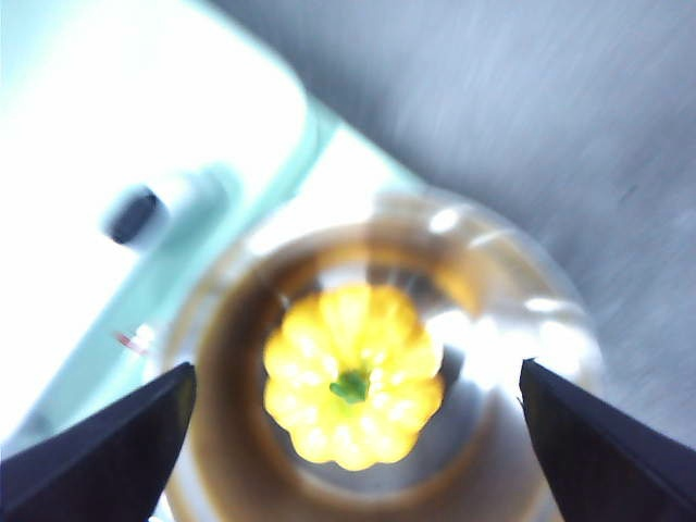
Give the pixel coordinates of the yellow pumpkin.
[352, 389]
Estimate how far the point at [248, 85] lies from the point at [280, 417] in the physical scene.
148 millimetres
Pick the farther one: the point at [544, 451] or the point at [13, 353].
The point at [13, 353]
